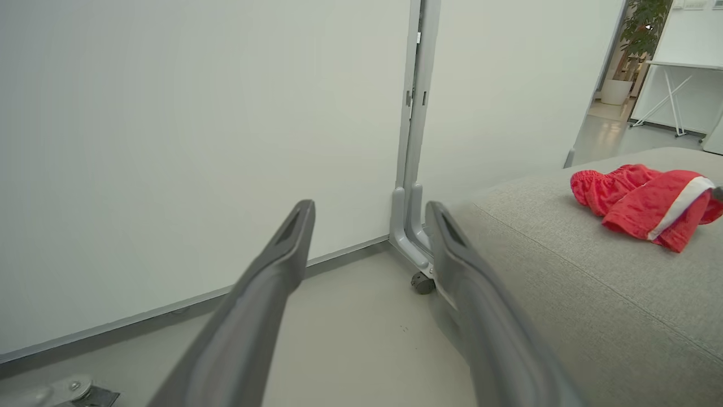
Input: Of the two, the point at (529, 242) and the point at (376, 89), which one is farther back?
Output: point at (376, 89)
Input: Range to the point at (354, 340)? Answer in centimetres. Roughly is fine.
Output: 62
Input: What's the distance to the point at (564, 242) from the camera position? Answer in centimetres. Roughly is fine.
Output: 41
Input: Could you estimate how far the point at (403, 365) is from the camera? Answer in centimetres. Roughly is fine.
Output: 57
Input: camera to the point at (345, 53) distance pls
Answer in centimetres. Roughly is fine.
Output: 57
